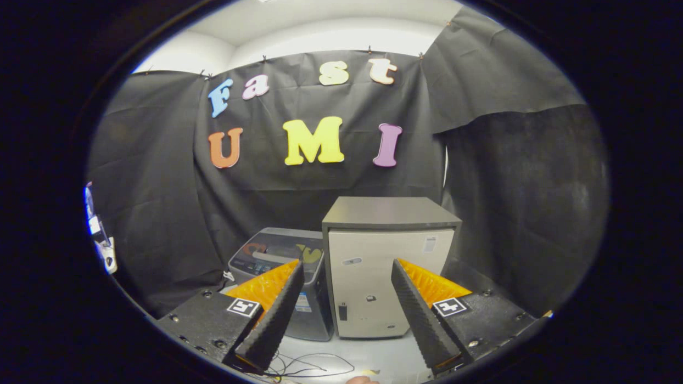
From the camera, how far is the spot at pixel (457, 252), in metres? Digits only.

0.787

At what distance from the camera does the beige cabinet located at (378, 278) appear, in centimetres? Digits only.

45.1

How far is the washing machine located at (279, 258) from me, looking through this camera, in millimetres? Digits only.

620

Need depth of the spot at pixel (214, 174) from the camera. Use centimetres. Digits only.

110.5

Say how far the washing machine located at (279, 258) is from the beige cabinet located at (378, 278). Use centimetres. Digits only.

38.9

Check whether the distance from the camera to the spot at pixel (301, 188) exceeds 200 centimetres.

No.

